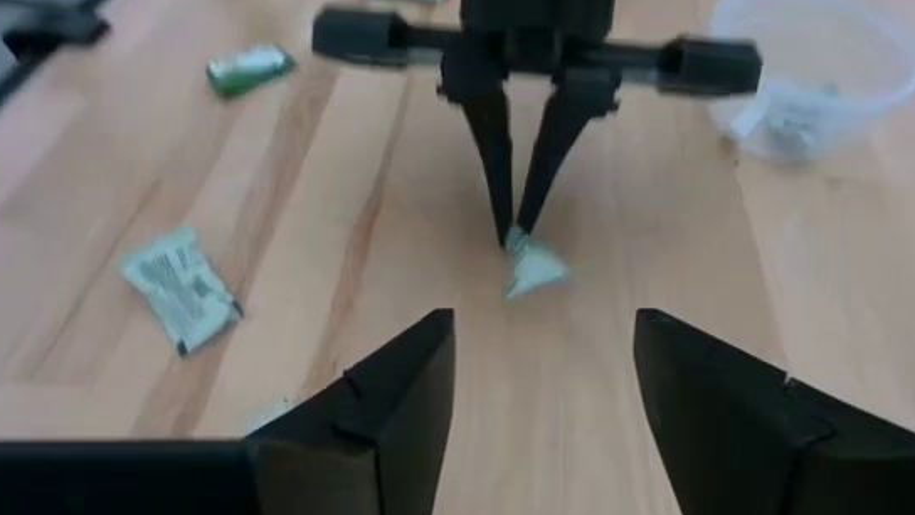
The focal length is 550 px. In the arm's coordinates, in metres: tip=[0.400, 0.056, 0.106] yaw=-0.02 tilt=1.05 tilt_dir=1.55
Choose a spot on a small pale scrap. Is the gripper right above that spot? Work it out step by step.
Small pale scrap: pixel (169, 273)
Spot straight below the gripper: (518, 489)
Gap right in the image: about -0.153 m
Gap up in the image: about 0.085 m
Image right, in the arm's axes = (cos(yaw), sin(yaw)) = (cos(-0.02), sin(-0.02)) = (1.000, -0.020)
Image up, in the arm's axes = (-sin(yaw), cos(yaw)) = (0.020, 1.000)
Move = gap right * image right + gap up * image up = -0.153 * (1.000, -0.020) + 0.085 * (0.020, 1.000) = (-0.151, 0.088) m
Goal = tip + move = (0.400, 0.056) + (-0.151, 0.088) = (0.249, 0.144) m
Distance to move = sqrt((-0.151)^2 + 0.088^2) = 0.175 m
Lined up (within 0.02 m)? 0.175 >= 0.02, so no
